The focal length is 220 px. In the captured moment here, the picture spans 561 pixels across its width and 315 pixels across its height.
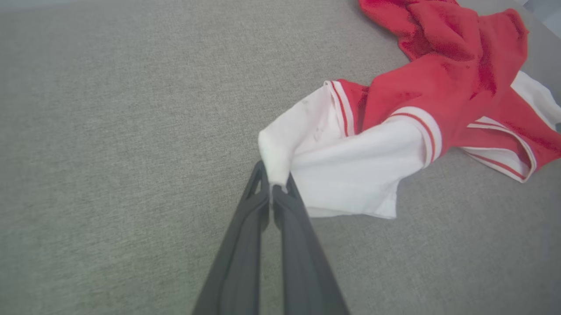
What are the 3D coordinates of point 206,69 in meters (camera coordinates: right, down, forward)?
(-0.068, -0.076, 0.199)

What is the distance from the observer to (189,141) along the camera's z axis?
166mm

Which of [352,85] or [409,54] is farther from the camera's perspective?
[409,54]

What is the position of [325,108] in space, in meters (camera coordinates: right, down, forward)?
(0.038, -0.034, 0.173)

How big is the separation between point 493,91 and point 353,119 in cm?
13.7

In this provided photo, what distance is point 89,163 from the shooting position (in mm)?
150

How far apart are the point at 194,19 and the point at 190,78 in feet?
0.30

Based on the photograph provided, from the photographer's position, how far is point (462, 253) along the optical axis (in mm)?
165

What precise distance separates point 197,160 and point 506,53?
12.14 inches

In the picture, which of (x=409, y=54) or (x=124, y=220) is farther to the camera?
(x=409, y=54)

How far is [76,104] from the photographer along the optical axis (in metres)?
0.17

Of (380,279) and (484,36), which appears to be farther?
(484,36)

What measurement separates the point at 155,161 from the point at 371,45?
0.826 feet

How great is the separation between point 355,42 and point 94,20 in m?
0.29

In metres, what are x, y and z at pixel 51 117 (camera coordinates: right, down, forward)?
(-0.181, -0.026, 0.162)

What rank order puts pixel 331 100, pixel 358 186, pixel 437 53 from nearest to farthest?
pixel 358 186 < pixel 331 100 < pixel 437 53

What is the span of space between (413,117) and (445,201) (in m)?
0.10

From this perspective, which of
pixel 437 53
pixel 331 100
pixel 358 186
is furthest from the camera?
pixel 437 53

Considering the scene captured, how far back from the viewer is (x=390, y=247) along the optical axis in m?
0.16

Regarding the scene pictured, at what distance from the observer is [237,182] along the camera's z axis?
0.517 feet

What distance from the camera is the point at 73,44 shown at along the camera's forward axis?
200 mm

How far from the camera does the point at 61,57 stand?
190 millimetres

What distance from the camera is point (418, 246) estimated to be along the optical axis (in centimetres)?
16.1
